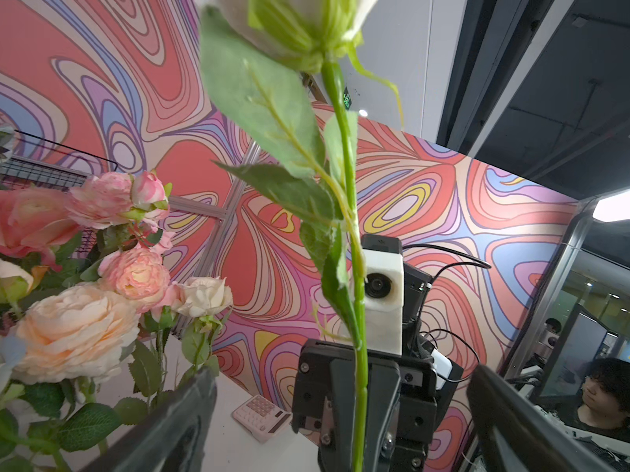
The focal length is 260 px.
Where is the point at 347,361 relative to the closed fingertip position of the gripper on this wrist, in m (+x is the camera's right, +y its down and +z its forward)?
(0.013, 0.031, 0.086)

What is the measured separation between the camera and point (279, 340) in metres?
0.93

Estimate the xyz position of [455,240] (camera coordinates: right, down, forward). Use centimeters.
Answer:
(42.3, 1.2, 75.2)

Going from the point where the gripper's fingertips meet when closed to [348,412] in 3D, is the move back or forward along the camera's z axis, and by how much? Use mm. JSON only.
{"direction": "forward", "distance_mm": 54}

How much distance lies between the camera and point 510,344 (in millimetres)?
695

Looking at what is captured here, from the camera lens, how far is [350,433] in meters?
0.14

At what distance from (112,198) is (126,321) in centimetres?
10.5

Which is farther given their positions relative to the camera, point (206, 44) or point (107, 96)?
point (107, 96)

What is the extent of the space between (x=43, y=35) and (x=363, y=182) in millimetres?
736

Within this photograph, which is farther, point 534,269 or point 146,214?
point 534,269

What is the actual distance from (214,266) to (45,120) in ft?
1.97

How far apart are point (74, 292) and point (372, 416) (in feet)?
0.85

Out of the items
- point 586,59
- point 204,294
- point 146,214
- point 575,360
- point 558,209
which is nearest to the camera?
point 146,214

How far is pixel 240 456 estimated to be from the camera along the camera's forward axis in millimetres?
684

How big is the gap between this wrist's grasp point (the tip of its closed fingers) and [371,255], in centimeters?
8.7

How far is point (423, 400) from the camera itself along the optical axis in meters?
0.18

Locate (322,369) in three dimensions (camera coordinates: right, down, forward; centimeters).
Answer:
(0.7, 8.8, 18.9)

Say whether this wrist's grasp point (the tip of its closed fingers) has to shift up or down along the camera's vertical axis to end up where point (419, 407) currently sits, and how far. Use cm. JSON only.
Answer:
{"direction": "down", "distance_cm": 6.5}

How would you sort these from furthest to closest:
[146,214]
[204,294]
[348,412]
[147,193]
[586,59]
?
[586,59], [204,294], [146,214], [147,193], [348,412]

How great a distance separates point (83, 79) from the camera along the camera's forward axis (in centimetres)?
56.9

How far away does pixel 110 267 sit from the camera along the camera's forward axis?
283 mm

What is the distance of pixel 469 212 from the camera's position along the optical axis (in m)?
0.74

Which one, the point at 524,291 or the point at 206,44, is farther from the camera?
the point at 524,291

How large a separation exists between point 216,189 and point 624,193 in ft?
3.59

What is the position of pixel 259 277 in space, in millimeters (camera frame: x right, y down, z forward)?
(-192, 136, 974)

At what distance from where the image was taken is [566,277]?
2.105 ft

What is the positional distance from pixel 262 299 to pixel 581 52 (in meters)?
3.38
